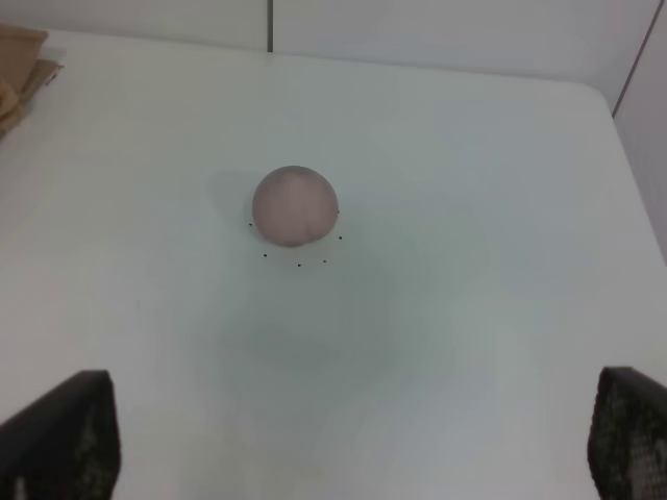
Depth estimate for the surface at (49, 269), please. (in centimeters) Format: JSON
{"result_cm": 48.7}
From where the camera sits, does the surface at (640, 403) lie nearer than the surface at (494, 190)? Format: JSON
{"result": true}
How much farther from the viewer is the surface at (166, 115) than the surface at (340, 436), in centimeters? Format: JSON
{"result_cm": 21.6}
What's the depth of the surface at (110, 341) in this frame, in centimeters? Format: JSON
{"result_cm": 44.7}
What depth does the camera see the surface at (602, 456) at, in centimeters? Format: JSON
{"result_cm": 11.4}
